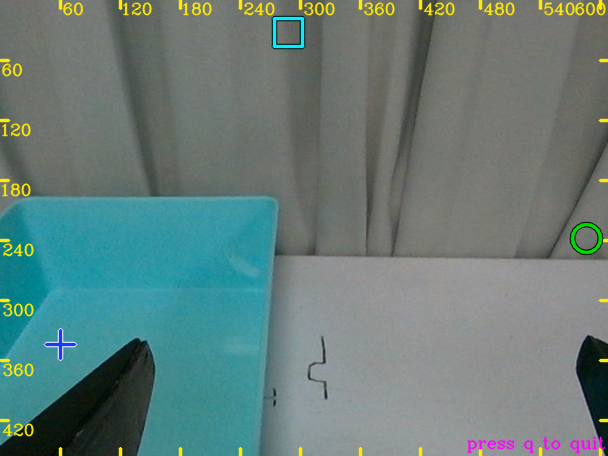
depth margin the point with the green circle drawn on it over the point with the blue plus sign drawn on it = 11 centimeters
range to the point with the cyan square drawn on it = 45 centimeters
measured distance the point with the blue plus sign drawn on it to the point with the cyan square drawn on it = 34 centimeters
